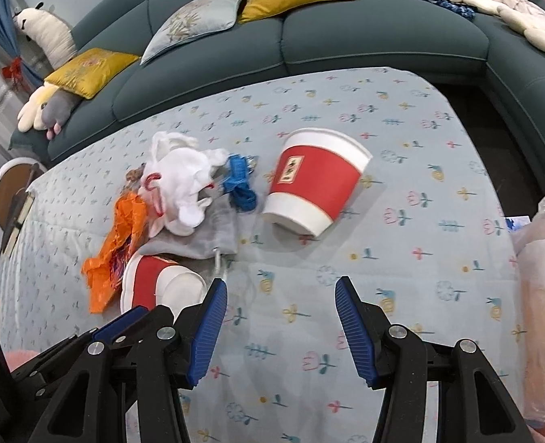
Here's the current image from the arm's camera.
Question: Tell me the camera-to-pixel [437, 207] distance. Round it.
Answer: 7 inches

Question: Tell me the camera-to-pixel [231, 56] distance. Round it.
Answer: 25 inches

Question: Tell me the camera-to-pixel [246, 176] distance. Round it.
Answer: 10 inches

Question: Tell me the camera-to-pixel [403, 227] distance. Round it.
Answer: 7 inches

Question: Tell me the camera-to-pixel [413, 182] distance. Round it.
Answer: 8 inches

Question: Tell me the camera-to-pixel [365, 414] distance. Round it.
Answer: 5 inches

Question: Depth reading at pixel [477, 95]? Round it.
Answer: 29 inches

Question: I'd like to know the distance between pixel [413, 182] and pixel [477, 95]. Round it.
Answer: 42 inches

